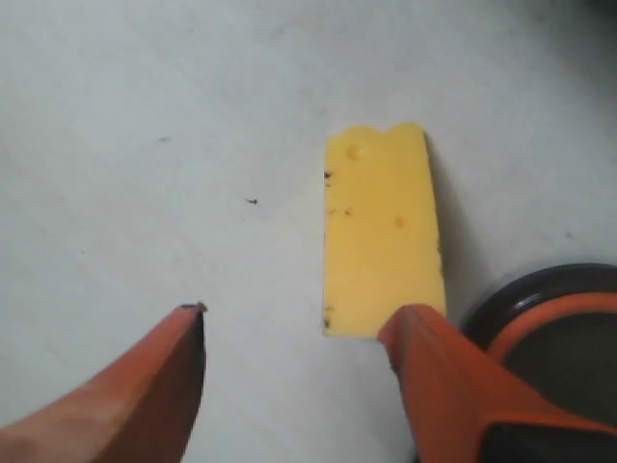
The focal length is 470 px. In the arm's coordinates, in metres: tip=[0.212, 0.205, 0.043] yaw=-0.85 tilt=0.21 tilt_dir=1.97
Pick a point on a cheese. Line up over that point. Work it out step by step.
Cheese: at (382, 259)
Going straight down, the gripper lands at: (313, 313)
Error right in the picture ≈ 0.018 m
Error up in the picture ≈ 0.014 m
Picture right, in the arm's axes = (cos(yaw), sin(yaw)) = (cos(-0.85), sin(-0.85)) = (0.660, -0.751)
Picture up, in the arm's axes = (-sin(yaw), cos(yaw)) = (0.751, 0.660)
Move = error right × picture right + error up × picture up = 0.018 × (0.660, -0.751) + 0.014 × (0.751, 0.660) = (0.022, -0.004) m
Goal = tip + move = (0.212, 0.205) + (0.022, -0.004) = (0.234, 0.201) m
Length of the move = √(0.022² + (-0.004)²) = 0.022 m
Lined up before the move (within 0.02 m)? 0.022 ≥ 0.02, so no
